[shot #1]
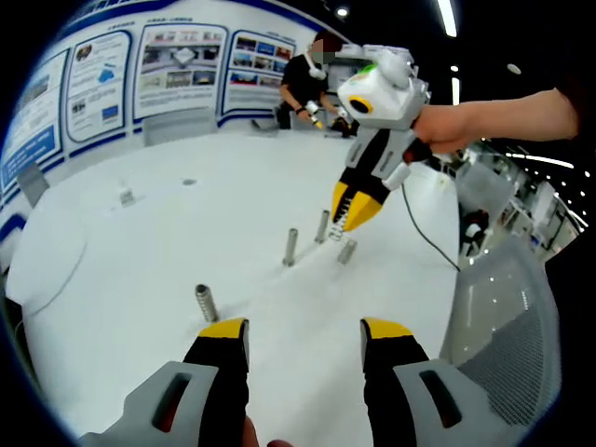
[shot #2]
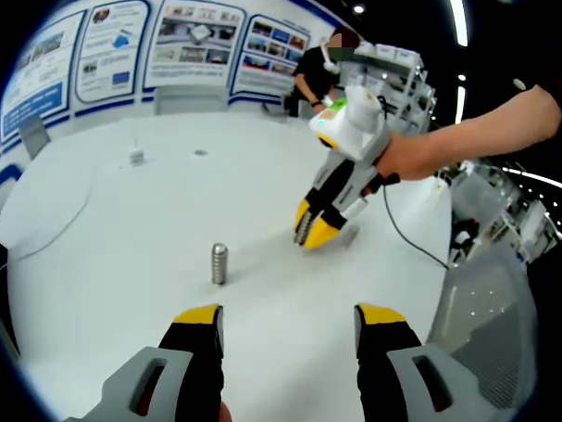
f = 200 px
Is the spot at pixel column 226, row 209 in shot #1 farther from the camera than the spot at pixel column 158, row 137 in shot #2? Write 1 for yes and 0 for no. 0
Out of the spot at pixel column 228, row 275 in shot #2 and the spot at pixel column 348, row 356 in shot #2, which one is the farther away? spot at pixel column 228, row 275 in shot #2
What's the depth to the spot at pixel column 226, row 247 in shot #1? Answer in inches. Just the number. 11.0
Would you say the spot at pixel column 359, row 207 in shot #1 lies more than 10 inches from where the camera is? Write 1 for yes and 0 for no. 0
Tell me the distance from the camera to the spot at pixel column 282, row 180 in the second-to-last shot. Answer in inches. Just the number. 20.0
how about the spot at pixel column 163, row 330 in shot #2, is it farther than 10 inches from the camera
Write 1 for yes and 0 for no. 0
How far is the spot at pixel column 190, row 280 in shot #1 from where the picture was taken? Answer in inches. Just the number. 8.6
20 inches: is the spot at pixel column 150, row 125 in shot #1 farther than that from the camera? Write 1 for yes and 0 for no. 1
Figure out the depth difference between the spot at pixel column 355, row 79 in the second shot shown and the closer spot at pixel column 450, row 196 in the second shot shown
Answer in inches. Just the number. 46.0
